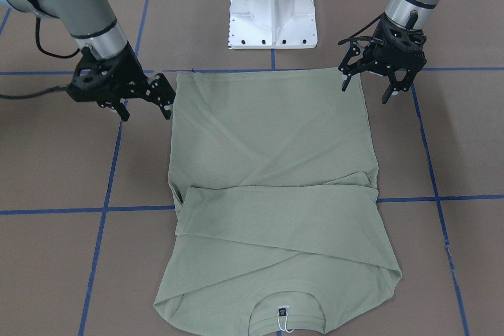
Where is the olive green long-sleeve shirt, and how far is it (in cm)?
(280, 229), 80.0 cm
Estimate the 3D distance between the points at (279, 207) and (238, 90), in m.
0.356
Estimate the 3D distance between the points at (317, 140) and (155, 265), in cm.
48.4
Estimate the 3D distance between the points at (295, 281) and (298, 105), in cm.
45.7
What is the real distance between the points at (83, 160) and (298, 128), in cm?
54.3
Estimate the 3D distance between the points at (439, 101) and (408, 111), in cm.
9.9
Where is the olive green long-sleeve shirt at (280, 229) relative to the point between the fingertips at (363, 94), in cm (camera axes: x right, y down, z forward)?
-18.0, 29.9, 6.6
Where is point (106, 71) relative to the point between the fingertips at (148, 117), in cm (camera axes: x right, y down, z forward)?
0.0, -5.7, -15.9
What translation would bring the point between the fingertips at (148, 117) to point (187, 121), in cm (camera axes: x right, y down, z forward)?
2.2, -1.1, 18.4
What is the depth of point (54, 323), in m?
0.706
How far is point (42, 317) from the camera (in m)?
0.709
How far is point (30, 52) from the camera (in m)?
0.982
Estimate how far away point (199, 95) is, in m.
0.948
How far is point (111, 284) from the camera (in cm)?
74.8
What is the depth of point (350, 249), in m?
0.788
